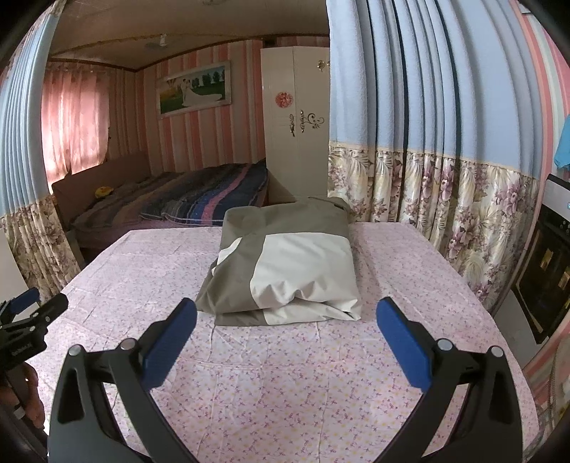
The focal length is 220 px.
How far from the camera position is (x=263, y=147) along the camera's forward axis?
3088 millimetres

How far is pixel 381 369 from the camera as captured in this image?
0.752 ft

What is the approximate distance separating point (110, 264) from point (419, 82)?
3.455 ft

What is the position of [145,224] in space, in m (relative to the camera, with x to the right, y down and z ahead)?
(-1.109, -0.075, 1.485)

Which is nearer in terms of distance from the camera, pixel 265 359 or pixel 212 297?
pixel 265 359

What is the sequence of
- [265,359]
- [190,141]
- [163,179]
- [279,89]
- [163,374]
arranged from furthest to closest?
1. [190,141]
2. [163,179]
3. [279,89]
4. [265,359]
5. [163,374]

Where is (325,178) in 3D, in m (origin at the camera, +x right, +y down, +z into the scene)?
(0.505, -0.701, 2.685)

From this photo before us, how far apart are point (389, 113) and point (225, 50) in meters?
3.308

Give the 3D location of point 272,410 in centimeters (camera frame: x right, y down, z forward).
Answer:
(-1.6, 20.6, 19.5)

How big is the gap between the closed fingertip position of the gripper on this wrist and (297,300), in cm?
19.4

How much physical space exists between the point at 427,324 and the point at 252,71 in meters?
3.478

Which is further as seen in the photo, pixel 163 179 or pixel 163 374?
pixel 163 179

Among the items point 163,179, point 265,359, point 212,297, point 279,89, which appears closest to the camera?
point 265,359

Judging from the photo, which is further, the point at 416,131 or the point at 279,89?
the point at 279,89

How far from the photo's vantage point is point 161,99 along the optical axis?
2.668m

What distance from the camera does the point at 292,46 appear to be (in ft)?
6.609

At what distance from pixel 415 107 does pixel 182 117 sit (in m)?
3.447

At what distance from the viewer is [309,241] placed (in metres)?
0.384

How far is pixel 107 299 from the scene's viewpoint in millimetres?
356

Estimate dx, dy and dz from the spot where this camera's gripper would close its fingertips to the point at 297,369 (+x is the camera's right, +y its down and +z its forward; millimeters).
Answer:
(14, 141, 118)

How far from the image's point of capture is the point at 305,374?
240 mm

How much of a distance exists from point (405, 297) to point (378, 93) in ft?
1.757

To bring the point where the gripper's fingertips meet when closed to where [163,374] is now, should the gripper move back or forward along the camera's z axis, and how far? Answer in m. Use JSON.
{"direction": "back", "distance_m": 0.065}

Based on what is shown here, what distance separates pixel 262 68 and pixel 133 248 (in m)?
2.584

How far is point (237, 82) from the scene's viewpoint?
103.42 inches

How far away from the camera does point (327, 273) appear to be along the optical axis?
0.302m

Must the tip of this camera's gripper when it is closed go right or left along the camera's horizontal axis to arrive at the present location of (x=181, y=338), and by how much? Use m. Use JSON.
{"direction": "left", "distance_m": 0.050}
